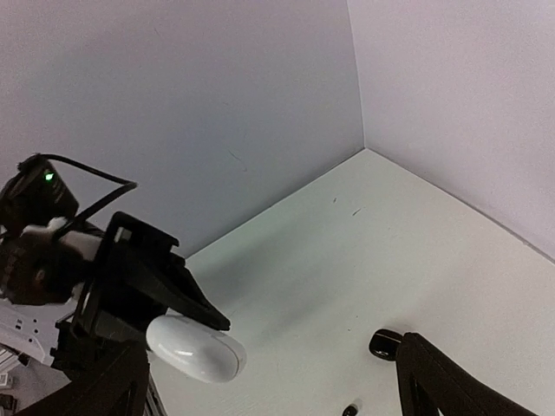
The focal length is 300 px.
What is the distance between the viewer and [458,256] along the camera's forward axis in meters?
0.471

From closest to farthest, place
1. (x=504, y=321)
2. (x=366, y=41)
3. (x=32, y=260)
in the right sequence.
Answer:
(x=32, y=260)
(x=504, y=321)
(x=366, y=41)

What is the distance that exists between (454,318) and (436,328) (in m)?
0.036

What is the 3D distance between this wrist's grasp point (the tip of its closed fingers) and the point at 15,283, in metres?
0.124

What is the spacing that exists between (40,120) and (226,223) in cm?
44.3

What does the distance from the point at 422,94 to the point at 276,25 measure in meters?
0.322

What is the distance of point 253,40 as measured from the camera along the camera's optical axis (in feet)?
1.604

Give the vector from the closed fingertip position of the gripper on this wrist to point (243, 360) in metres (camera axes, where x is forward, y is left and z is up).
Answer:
(0.046, 0.014, -0.026)

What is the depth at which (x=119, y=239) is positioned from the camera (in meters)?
0.189

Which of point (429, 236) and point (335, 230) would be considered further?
point (335, 230)

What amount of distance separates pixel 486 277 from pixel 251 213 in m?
0.518

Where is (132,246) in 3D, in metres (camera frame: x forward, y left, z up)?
(0.193, 0.098, -0.027)

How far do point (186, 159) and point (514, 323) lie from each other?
2.144 ft

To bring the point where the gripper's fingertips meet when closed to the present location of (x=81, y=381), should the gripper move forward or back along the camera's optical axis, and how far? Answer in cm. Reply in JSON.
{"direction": "back", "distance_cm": 3.1}

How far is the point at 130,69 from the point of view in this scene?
406 millimetres

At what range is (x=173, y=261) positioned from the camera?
0.223m

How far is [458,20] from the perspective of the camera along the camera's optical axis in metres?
0.358

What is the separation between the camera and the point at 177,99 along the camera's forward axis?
18.71 inches

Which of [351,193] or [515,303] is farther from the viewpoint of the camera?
[351,193]

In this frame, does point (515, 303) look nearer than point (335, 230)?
Yes

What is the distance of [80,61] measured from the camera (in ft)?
1.157

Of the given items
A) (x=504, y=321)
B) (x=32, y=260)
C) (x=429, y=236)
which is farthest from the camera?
(x=429, y=236)

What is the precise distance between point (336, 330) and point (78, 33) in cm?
61.6

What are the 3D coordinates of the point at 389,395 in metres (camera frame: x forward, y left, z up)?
(0.345, -0.169, -0.267)

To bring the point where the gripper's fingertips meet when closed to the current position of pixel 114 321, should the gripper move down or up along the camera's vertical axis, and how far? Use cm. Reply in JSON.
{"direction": "down", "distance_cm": 2.0}

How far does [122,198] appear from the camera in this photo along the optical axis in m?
0.508

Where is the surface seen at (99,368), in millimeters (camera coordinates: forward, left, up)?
(70, 51, -48)
